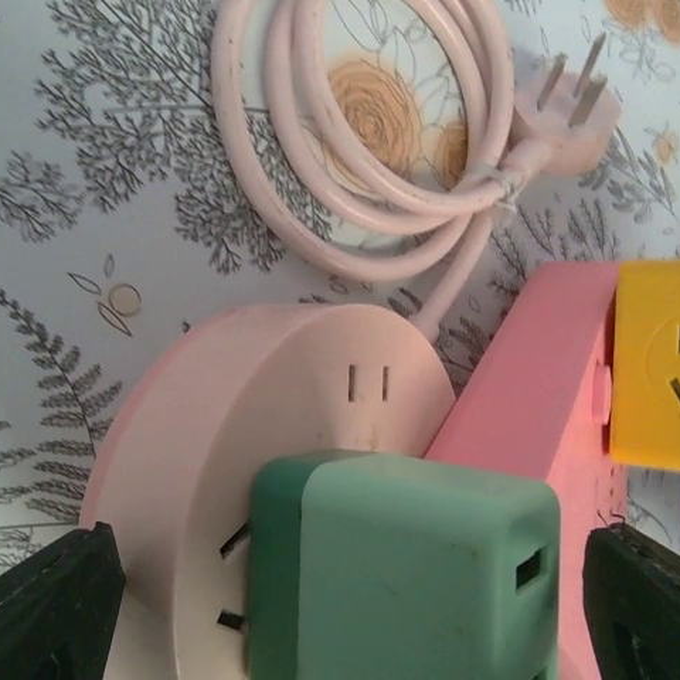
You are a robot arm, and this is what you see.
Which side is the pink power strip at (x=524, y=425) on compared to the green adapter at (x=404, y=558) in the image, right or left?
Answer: right
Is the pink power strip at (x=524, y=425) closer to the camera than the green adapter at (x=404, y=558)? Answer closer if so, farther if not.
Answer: farther
